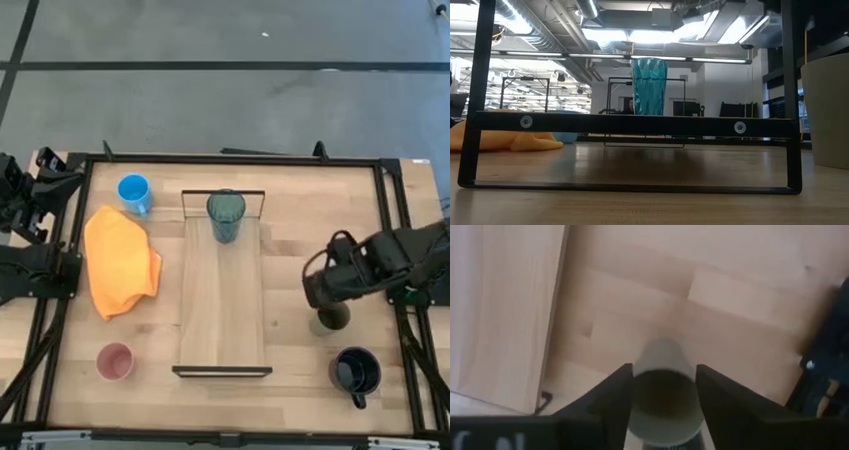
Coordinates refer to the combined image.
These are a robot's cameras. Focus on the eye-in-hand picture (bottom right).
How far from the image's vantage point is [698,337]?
286 mm

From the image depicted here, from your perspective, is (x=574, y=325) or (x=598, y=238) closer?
(x=598, y=238)

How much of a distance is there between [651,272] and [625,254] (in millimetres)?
41

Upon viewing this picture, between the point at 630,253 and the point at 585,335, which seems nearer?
the point at 630,253

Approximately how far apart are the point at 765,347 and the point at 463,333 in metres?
0.409

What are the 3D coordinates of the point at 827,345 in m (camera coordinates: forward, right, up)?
(0.252, 0.223, -0.010)

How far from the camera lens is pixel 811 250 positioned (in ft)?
0.818

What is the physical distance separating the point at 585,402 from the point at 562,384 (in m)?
0.291

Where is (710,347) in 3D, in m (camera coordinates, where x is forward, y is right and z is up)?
(0.289, 0.087, -0.015)

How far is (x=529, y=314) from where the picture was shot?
25.4cm

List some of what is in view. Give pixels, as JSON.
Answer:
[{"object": "olive-green cup", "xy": [664, 389]}]

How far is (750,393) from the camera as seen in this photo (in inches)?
2.79

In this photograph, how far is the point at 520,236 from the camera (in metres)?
0.232

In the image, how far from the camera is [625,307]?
0.933 ft

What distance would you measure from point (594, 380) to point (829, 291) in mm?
346

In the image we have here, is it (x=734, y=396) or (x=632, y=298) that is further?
(x=632, y=298)

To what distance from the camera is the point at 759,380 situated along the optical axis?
0.967 ft

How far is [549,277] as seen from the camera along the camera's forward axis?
0.240 metres
